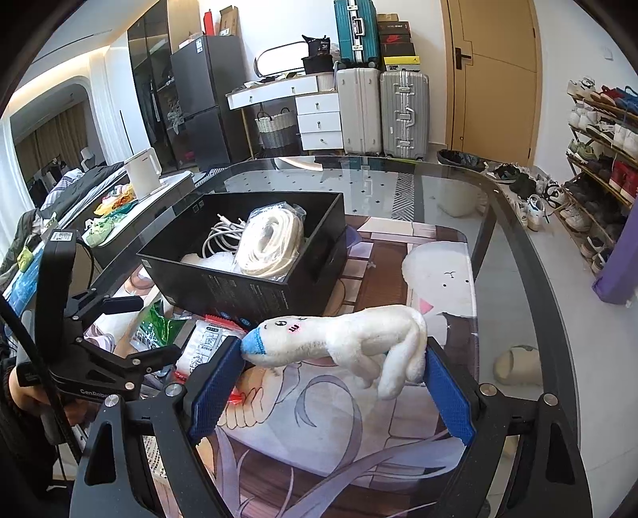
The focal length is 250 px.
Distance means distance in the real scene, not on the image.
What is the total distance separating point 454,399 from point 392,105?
1830 mm

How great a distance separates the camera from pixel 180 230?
23.2 centimetres

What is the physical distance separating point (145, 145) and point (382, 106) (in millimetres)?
2813

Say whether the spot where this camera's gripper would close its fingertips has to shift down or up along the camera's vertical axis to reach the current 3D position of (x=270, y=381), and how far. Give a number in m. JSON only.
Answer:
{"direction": "down", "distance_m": 0.042}

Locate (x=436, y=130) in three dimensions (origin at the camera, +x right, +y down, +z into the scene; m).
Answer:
(0.959, -1.324, 1.779)

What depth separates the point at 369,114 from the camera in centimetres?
147.1

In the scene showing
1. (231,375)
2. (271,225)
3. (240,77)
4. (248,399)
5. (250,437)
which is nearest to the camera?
(231,375)

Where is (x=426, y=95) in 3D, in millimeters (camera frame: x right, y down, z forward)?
(649, -1227, 1235)

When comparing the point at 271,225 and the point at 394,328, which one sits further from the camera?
the point at 271,225

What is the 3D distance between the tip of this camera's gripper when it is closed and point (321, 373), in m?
0.06

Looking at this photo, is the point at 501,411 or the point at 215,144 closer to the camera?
the point at 501,411

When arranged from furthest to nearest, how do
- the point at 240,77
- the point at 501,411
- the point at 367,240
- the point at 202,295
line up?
the point at 240,77 → the point at 367,240 → the point at 202,295 → the point at 501,411

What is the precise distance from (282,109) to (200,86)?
0.86 meters

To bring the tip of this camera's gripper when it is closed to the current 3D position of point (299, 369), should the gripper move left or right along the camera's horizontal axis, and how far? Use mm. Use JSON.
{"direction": "left", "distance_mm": 25}

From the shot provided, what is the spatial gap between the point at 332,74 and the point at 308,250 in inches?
74.65

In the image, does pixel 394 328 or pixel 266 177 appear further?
pixel 266 177

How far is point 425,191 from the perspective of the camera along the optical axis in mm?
393

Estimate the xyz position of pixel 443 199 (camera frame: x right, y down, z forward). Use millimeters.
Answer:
(189, -129, 365)

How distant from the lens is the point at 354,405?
0.15 metres

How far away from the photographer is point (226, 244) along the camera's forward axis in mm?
260

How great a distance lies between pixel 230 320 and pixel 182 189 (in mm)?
1076

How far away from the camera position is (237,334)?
0.568ft

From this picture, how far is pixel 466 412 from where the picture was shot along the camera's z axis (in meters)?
0.06

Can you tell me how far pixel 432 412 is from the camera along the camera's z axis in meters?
0.14

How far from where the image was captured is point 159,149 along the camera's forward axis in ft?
7.02

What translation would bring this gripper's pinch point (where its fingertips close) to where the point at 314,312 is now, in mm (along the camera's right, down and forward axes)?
(-14, -9, 55)

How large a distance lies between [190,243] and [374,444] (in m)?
0.27
